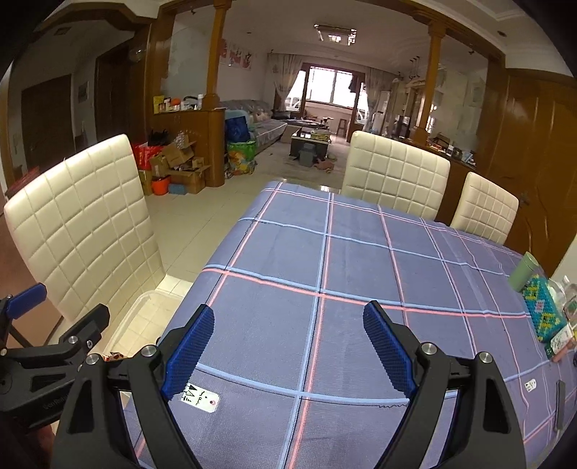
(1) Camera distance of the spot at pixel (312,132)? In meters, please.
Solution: 3.16 meters
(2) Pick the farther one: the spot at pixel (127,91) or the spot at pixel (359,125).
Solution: the spot at pixel (359,125)
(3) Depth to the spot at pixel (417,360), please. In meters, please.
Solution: 0.07 meters
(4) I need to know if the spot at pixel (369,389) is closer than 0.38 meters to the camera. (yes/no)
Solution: yes
